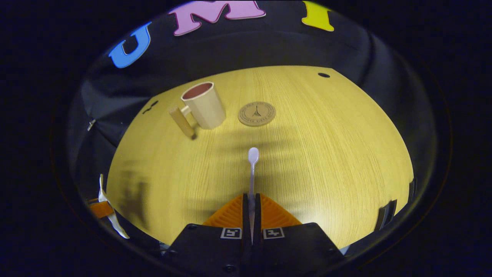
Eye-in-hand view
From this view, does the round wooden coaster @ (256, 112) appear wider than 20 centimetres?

no

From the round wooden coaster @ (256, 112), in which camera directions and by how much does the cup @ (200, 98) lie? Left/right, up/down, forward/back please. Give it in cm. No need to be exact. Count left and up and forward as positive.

11, 1, -8

